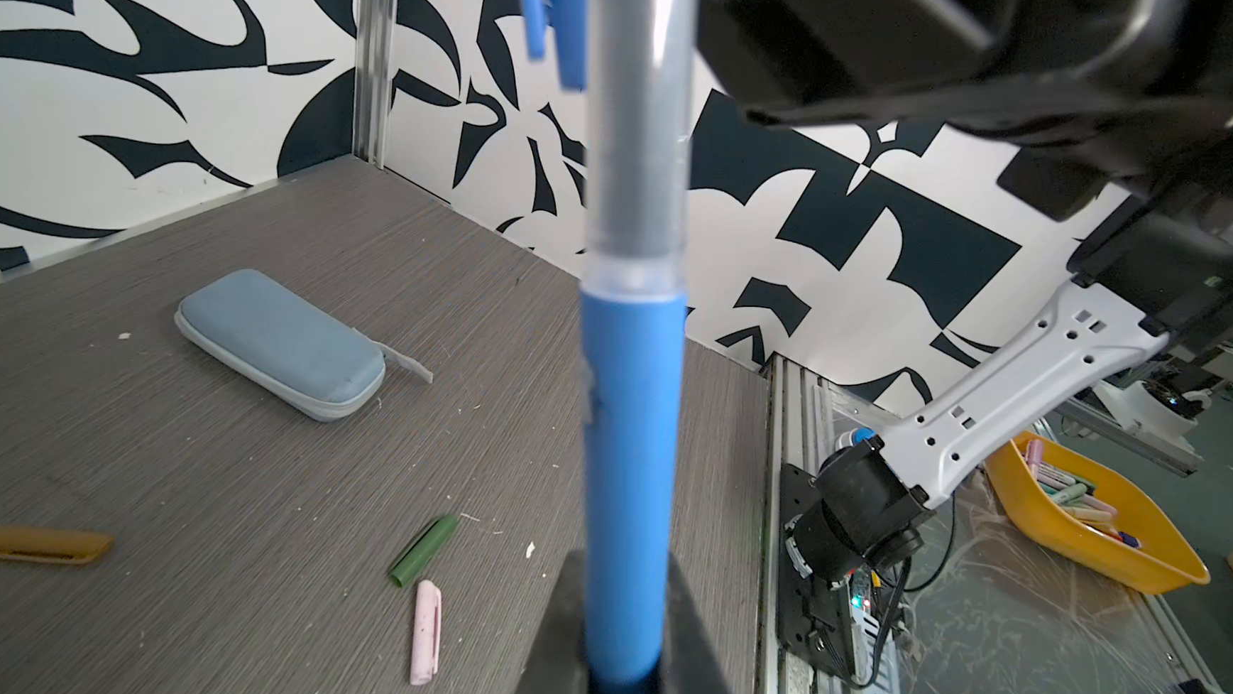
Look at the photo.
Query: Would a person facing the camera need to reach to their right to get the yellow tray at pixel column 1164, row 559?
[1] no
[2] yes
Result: 1
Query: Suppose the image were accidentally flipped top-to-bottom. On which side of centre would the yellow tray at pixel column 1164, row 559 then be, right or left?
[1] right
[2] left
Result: 1
